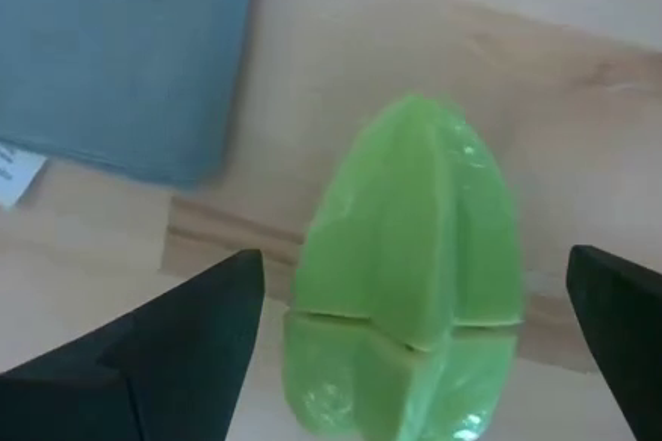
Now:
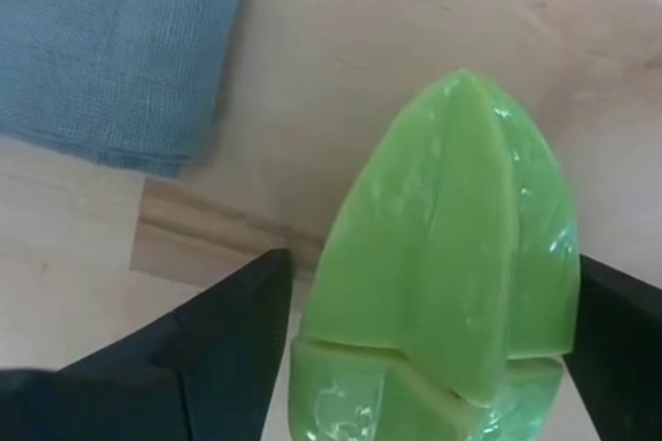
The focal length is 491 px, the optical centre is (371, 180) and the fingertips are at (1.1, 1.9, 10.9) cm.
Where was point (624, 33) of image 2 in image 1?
[560, 58]
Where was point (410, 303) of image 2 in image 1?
[377, 278]
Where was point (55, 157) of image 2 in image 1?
[102, 178]
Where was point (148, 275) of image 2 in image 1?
[174, 276]
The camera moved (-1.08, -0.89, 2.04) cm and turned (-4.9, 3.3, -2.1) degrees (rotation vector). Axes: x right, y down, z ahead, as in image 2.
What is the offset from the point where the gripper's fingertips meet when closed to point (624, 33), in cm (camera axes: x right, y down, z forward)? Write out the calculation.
In image 1: (560, 58)
Lens distortion: small
With the camera's turn undone = (560, 58) rotated by (4.9, -3.3, 2.1) degrees = (537, 22)
Shift in x = 537 - 624 = -87 px
Pixels from centre = 537 - 371 = 166 px
Depth = (focal length * move right - pixels from centre * move ahead) / shift = (491 * (-1.08) - 166 * 2.04) / (-87) = (-530.28 - 338.64) / (-87) = -868.92 / (-87) = 10.0 cm
Right of the camera = (x - centre x) * depth / focal length = (624 - 371) * 10.0 / 491 = 5.2 cm
Down from the camera = (y - centre y) * depth / focal length = (33 - 180) * 10.0 / 491 = -3.0 cm
From the fingertips = (right, down, depth) - fingertips = (5.2, -3.0, 10.0) - (1.1, 1.9, 10.9) = (4.1, -4.9, -0.9) cm
Would closing now pinch that exact spot? no
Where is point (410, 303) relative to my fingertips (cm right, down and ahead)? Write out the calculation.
In image 1: (377, 278)
Lens distortion: small
With the camera's turn undone = (377, 278) rotated by (4.9, -3.3, 2.1) degrees = (346, 235)
Shift in y = 235 - 303 = -68 px
Pixels from centre = 235 - 180 = 55 px
Depth = (focal length * move down - pixels from centre * move ahead) / shift = (491 * (-0.89) - 55 * 2.04) / (-68) = (-436.99 - 112.2) / (-68) = -549.19 / (-68) = 8.1 cm
Right of the camera = (x - centre x) * depth / focal length = (410 - 371) * 8.1 / 491 = 0.6 cm
Down from the camera = (y - centre y) * depth / focal length = (303 - 180) * 8.1 / 491 = 2.0 cm
From the fingertips = (right, down, depth) - fingertips = (0.6, 2.0, 8.1) - (1.1, 1.9, 10.9) = (-0.5, 0.1, -2.8) cm
Would closing now pinch that exact spot? maybe
